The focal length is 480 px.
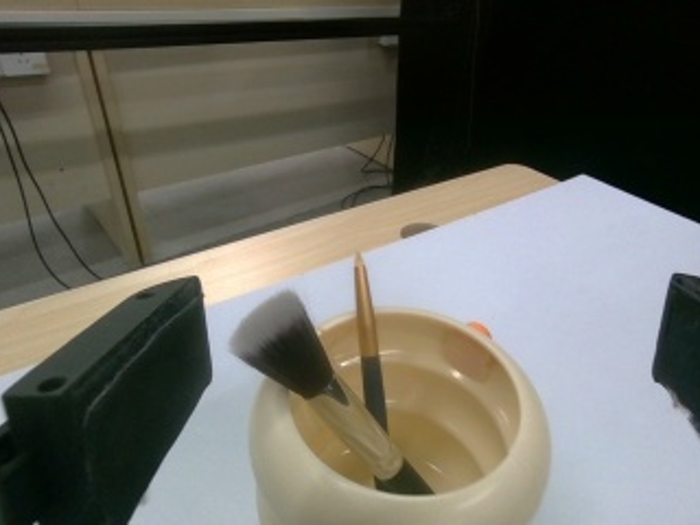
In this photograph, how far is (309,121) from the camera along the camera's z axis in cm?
167.0

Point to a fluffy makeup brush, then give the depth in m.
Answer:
(281, 348), 0.141 m

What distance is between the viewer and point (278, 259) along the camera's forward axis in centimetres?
43.1

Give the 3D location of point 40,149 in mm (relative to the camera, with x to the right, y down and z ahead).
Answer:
(-748, -274, 1200)

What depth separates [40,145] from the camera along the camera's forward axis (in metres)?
1.195

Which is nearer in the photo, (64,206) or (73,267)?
(64,206)

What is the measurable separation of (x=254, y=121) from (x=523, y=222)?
48.96 inches

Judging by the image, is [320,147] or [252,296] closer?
[252,296]

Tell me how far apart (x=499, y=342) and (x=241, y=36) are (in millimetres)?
889

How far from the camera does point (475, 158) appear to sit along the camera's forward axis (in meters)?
1.498

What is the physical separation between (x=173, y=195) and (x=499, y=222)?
1424mm

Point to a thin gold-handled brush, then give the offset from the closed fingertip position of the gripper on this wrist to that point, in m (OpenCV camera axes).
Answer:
[362,313], offset (-0.013, 0.012, 0.070)

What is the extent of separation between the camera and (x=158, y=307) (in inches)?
3.17

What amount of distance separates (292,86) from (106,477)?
1627 mm

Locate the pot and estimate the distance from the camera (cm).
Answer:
(488, 436), 18.8 cm

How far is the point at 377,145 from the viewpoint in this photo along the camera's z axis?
212.3 centimetres

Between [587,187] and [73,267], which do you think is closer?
[587,187]

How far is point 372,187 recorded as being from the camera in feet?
6.983

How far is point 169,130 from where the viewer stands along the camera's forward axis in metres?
1.383

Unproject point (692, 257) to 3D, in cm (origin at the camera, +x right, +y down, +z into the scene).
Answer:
(32.1, -0.5, 42.0)
